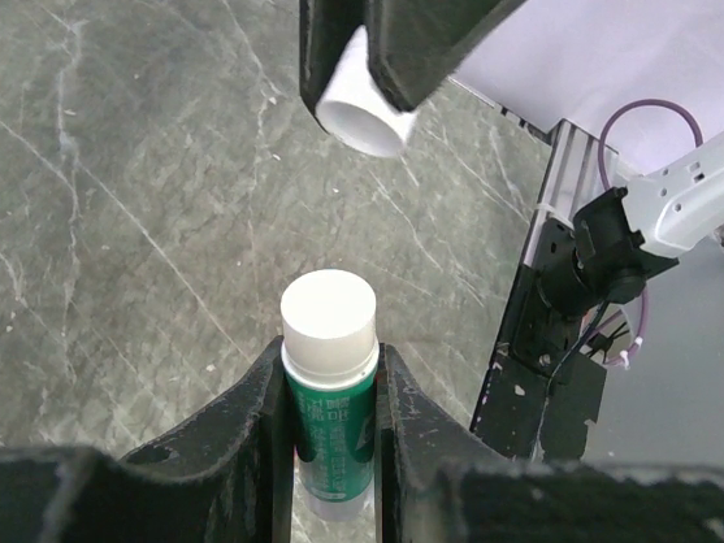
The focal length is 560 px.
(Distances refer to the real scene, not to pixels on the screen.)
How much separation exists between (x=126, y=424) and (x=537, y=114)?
0.649m

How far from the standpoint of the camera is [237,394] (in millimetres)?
104

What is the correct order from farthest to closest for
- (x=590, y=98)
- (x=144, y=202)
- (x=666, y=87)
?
(x=590, y=98), (x=666, y=87), (x=144, y=202)

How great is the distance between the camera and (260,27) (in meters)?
0.642

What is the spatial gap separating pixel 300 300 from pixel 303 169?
47.8 cm

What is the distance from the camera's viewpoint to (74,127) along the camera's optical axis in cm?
49.6

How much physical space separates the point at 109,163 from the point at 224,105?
0.436 ft

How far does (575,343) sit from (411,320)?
0.605 feet

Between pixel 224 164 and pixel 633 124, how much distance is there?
54.4cm

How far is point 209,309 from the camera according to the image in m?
0.464

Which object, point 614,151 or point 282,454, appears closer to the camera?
point 282,454

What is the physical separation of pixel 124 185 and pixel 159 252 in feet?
0.235

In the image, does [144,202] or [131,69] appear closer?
[144,202]

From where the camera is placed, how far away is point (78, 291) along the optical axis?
0.432 m

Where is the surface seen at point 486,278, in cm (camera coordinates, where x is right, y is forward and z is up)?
(13.2, 59.3, -0.8)

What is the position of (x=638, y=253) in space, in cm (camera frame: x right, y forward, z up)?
(23.5, 47.5, 1.5)

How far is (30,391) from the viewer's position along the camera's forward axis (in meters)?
0.388

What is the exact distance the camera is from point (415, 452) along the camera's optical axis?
0.077 m

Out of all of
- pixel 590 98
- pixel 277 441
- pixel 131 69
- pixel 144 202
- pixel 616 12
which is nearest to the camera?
pixel 277 441

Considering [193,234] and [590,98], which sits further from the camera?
[590,98]

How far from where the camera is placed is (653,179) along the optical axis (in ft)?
1.549

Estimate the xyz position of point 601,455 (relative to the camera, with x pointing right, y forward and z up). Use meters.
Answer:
(0.232, 0.536, -0.178)

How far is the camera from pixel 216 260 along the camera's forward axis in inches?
19.20
